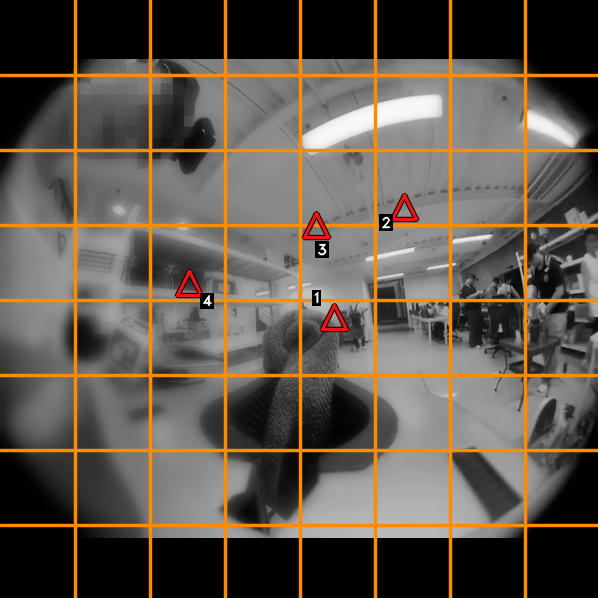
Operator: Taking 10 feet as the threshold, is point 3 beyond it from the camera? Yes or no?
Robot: No
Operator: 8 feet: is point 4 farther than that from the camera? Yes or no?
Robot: No
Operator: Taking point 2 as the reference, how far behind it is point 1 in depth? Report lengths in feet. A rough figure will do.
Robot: 12 feet
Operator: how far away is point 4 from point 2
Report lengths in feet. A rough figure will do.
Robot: 10 feet
